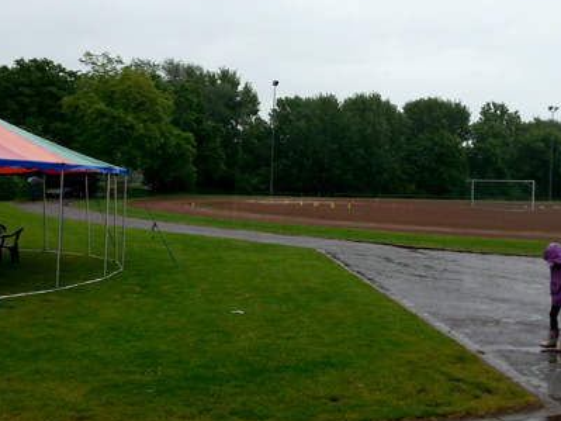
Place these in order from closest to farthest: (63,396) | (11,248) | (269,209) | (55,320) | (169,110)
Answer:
(63,396)
(55,320)
(11,248)
(269,209)
(169,110)

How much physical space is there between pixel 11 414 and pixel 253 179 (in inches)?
2811

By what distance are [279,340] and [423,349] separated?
6.08ft

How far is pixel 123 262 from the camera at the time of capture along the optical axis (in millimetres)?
14361

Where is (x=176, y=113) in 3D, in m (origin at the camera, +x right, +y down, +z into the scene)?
(-11.66, -10.90, 68.17)

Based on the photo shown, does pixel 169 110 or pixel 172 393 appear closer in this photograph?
pixel 172 393

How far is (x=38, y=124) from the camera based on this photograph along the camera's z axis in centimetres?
5661

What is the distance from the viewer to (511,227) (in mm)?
33612

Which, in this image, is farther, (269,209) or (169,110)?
(169,110)

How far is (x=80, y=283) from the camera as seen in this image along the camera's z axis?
12056 mm

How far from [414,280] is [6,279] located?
8.77 metres

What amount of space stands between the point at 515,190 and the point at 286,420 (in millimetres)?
72743

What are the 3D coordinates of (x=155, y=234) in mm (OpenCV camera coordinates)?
(-4623, 884, 22534)

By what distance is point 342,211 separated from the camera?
1749 inches

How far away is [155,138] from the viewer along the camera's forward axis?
52185mm

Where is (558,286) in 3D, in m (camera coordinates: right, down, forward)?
(3.72, 1.01, 7.99)

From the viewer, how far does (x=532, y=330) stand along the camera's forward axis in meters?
9.22

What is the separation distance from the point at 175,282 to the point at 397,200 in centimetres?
6087

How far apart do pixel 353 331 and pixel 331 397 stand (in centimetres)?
262

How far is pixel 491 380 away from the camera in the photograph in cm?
651

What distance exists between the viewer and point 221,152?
72.0 m

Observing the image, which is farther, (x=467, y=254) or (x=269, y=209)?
(x=269, y=209)

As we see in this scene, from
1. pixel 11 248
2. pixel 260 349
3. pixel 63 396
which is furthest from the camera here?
pixel 11 248
